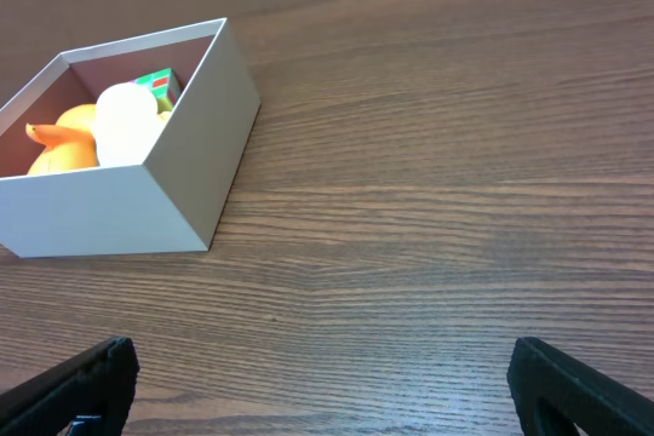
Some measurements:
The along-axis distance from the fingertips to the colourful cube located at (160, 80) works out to 32.5 centimeters.
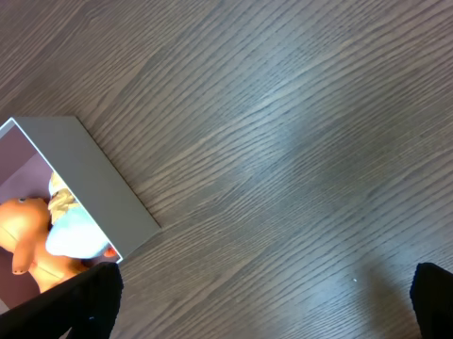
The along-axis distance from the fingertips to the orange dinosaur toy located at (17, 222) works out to 24.9 centimeters.
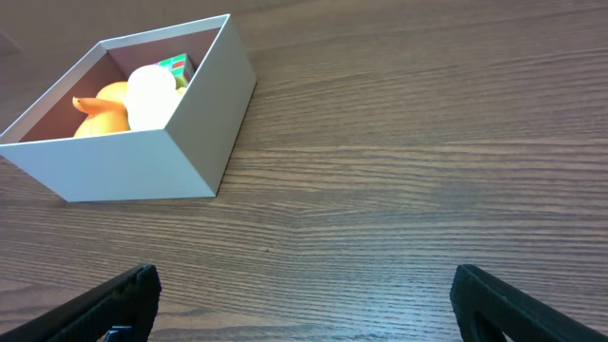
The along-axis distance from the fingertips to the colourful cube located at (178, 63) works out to 32.5 centimeters.
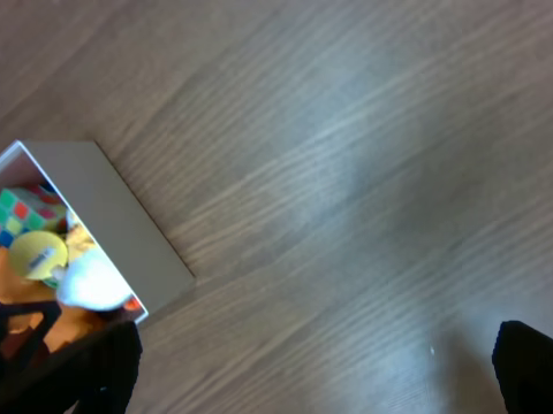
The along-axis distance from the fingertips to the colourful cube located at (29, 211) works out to 26.4 centimeters.
